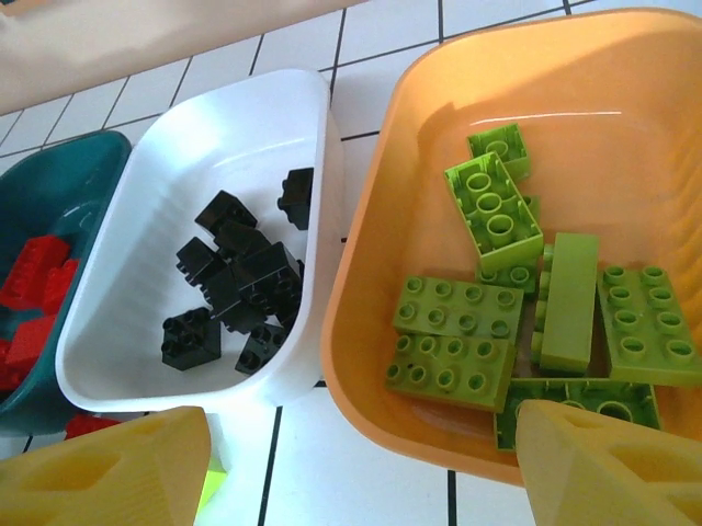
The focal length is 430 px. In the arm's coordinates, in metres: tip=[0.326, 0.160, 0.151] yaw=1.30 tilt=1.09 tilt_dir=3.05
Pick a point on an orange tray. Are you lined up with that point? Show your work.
Orange tray: at (372, 219)
Spot straight below the gripper: (460, 498)
Offset right in the image ≈ -0.017 m
Offset up in the image ≈ 0.126 m
Image right, in the arm's axes = (cos(yaw), sin(yaw)) = (cos(1.30), sin(1.30)) = (0.267, 0.964)
Image up, in the arm's axes = (-sin(yaw), cos(yaw)) = (-0.964, 0.267)
Move = offset right × image right + offset up × image up = -0.017 × (0.267, 0.964) + 0.126 × (-0.964, 0.267) = (-0.126, 0.017) m
Goal = tip + move = (0.326, 0.160) + (-0.126, 0.017) = (0.200, 0.177) m
Distance to move = √((-0.126)² + 0.017²) = 0.127 m
Lined up (within 0.02 m)? 0.127 ≥ 0.02, so no
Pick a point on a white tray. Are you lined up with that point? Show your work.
White tray: at (219, 119)
Spot straight below the gripper: (460, 498)
Offset right in the image ≈ -0.143 m
Offset up in the image ≈ 0.275 m
Image right, in the arm's axes = (cos(yaw), sin(yaw)) = (cos(1.30), sin(1.30)) = (0.267, 0.964)
Image up, in the arm's axes = (-sin(yaw), cos(yaw)) = (-0.964, 0.267)
Move = offset right × image right + offset up × image up = -0.143 × (0.267, 0.964) + 0.275 × (-0.964, 0.267) = (-0.303, -0.064) m
Goal = tip + move = (0.326, 0.160) + (-0.303, -0.064) = (0.023, 0.096) m
Distance to move = √((-0.303)² + (-0.064)²) = 0.310 m
Lined up (within 0.02 m)? 0.310 ≥ 0.02, so no
